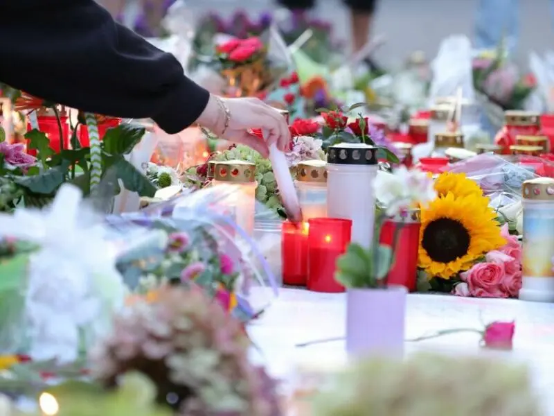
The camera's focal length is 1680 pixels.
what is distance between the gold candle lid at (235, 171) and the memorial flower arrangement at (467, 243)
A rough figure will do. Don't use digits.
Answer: Thirty-nine centimetres.
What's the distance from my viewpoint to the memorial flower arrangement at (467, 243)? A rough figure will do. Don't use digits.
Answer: Two hundred sixty-four centimetres.
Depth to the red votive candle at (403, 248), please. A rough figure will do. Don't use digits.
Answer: Two hundred fifty-seven centimetres.
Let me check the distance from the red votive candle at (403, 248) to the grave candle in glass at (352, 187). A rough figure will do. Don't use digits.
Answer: Twelve centimetres.
